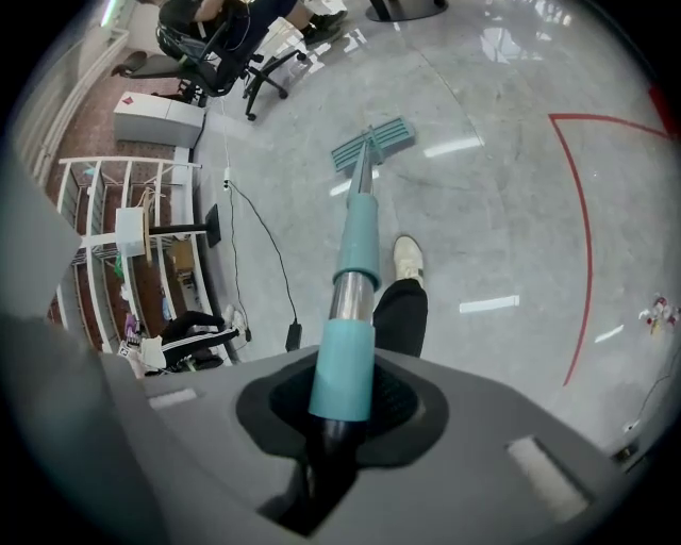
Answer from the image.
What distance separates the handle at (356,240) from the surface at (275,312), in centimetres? Between the handle at (356,240) and the surface at (275,312), the distance is 106 centimeters.
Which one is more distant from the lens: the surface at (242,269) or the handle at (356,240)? Of the surface at (242,269) and the handle at (356,240), the more distant from the viewpoint is the surface at (242,269).
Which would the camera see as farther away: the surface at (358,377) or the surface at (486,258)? Between the surface at (358,377) and the surface at (486,258), the one lying at greater depth is the surface at (486,258).
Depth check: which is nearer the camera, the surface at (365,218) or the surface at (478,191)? Measured from the camera, the closer of the surface at (365,218) and the surface at (478,191) is the surface at (365,218).
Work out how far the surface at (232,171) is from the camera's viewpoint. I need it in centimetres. The depth of the surface at (232,171) is 104 centimeters.
